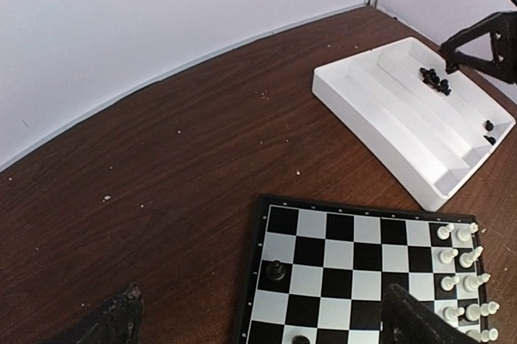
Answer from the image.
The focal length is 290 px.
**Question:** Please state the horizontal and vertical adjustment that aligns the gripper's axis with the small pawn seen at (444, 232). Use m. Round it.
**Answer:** 0.21 metres right, 0.11 metres down

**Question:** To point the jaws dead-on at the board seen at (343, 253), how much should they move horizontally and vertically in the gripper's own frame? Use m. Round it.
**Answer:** 0.08 metres right, 0.12 metres down

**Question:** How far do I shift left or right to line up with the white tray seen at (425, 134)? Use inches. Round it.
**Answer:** 9 inches right

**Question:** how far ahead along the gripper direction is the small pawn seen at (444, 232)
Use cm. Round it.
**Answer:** 16 centimetres

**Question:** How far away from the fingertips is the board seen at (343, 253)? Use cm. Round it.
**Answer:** 21 centimetres

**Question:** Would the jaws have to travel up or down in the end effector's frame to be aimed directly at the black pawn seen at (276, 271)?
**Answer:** down

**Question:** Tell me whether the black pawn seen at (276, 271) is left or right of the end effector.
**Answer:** right

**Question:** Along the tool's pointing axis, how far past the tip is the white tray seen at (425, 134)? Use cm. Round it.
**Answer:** 30 centimetres

